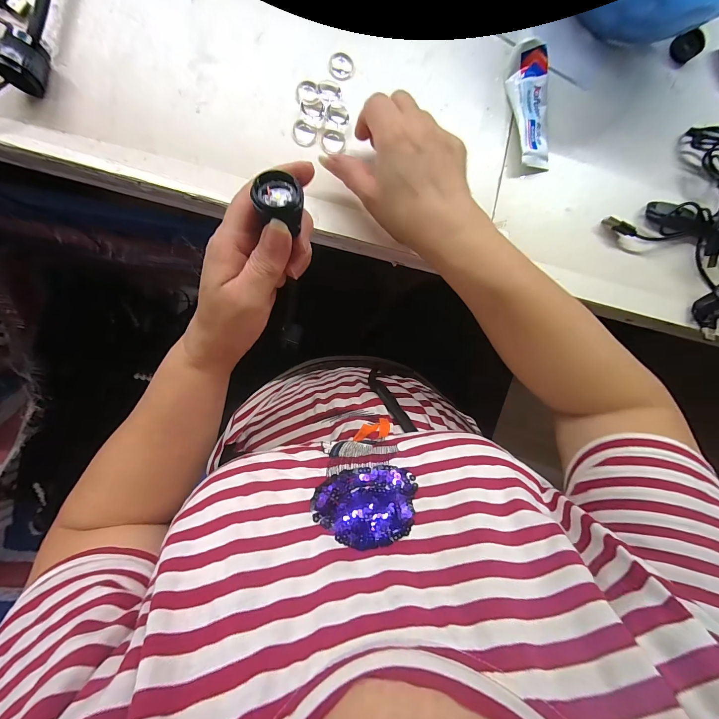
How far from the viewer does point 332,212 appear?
0.276 m

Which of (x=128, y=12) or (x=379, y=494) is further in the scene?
(x=128, y=12)

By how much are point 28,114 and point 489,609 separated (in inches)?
18.35

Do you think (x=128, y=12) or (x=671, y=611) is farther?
(x=128, y=12)

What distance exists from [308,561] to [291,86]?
37.1 centimetres

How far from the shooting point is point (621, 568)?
0.162 m

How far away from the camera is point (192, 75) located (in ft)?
0.848

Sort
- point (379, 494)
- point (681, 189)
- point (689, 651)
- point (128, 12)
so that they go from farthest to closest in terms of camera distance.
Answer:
1. point (681, 189)
2. point (128, 12)
3. point (379, 494)
4. point (689, 651)

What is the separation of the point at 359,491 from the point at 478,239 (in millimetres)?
199

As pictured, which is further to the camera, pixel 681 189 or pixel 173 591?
pixel 681 189

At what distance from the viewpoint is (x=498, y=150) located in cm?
29.6

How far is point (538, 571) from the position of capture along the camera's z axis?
16.6 centimetres

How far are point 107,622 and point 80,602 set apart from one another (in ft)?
0.081

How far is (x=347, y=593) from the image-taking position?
16.3 cm

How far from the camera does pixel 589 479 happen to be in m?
0.216

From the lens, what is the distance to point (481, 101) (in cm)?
29.4

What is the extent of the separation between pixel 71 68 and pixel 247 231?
24.0 centimetres

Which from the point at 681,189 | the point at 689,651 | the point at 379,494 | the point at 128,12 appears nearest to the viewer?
the point at 689,651

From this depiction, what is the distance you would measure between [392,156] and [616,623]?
0.289 metres

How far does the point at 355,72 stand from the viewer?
10.91 inches

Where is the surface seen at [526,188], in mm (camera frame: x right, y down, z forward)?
(164, -169, 301)

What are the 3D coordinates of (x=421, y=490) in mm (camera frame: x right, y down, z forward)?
(43, 91, 212)

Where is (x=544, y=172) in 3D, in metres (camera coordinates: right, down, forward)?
(0.184, -0.186, 0.304)
